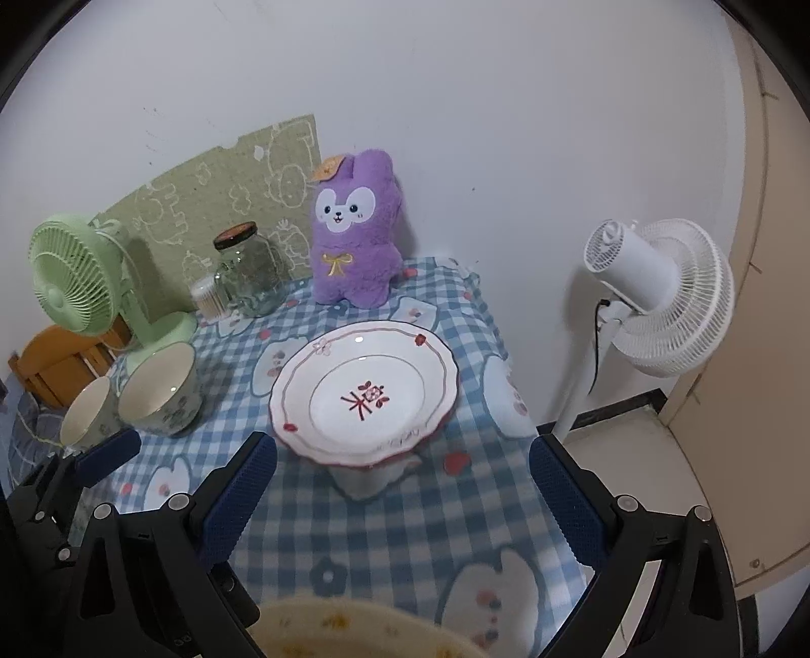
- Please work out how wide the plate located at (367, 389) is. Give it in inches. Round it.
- 7 inches
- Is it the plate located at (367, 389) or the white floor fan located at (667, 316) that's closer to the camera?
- the plate
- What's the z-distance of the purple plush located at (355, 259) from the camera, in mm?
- 386 millimetres
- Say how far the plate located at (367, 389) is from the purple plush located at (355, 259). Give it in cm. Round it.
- 18 centimetres
